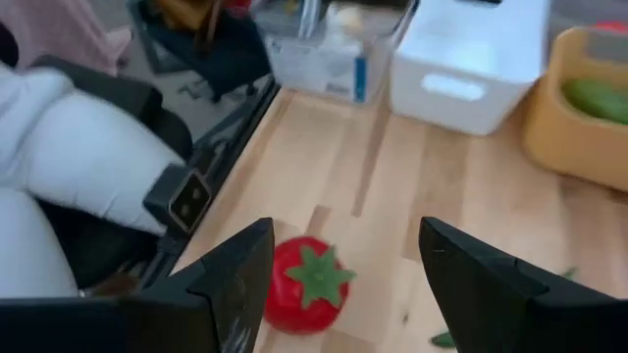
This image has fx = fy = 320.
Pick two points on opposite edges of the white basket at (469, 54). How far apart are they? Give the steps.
Actual size ~ 13.6 cm
Opposite edges: (392, 67), (543, 67)
Apparent size = 543 - 392 = 151 px
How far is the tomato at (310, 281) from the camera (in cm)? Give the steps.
Actual size ~ 6.2 cm
Opposite edges: (302, 333), (318, 240)
Apparent size = sqrt((318 - 302)**2 + (333 - 240)**2) = 94 px
Depth = focal length * actual size / apparent size = 320 * 6.2 / 94 = 21.1 cm
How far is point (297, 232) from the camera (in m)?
0.293
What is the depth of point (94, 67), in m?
1.685
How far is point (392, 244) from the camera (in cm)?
28.4
